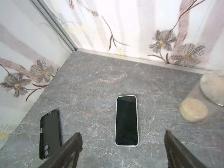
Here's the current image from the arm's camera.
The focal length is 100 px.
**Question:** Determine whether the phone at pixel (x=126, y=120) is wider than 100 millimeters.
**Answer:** No.

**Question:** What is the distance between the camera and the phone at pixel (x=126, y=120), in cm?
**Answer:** It's about 31.9 centimeters away.

